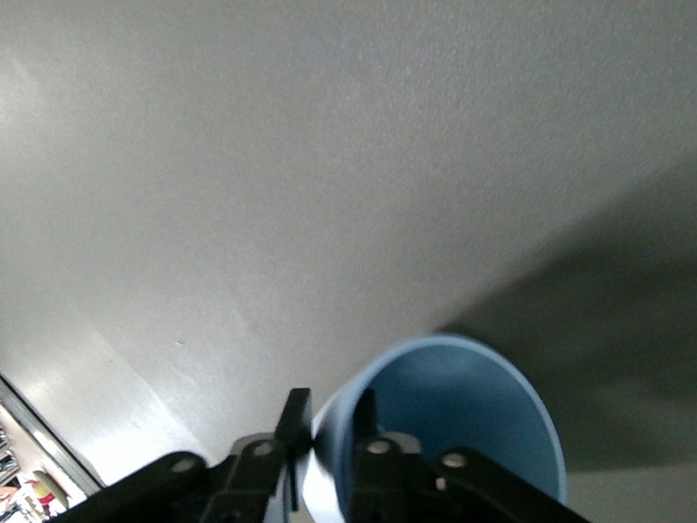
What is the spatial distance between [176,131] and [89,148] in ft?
0.31

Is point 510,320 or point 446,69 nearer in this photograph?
point 446,69

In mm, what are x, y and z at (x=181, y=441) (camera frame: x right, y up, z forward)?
(-176, -191, 481)

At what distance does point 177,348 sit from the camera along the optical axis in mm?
354

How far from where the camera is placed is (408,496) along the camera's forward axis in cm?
9.5

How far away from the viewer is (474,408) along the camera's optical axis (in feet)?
0.56

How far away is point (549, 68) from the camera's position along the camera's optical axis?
112 millimetres

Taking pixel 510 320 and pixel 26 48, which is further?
pixel 26 48

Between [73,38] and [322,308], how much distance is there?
18.2 centimetres

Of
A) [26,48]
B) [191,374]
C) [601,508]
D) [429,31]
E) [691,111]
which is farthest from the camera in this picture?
[191,374]

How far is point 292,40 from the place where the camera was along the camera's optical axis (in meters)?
0.15

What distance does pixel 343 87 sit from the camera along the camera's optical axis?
5.91 inches

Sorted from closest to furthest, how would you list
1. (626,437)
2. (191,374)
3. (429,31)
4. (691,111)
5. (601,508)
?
(691,111) → (429,31) → (626,437) → (601,508) → (191,374)

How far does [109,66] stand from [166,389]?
0.969ft

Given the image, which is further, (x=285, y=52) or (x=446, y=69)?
(x=285, y=52)

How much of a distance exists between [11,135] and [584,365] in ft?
1.30

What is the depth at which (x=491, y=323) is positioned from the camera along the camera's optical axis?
163 millimetres

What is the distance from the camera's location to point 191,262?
272 mm

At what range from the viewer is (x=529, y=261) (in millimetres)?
142

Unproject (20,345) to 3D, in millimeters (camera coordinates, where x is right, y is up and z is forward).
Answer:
(-539, -139, 755)

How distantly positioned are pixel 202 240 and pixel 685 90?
21.9 centimetres

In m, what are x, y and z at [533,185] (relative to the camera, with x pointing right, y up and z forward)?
(0.053, 0.022, 0.129)

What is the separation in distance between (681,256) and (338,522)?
116 millimetres
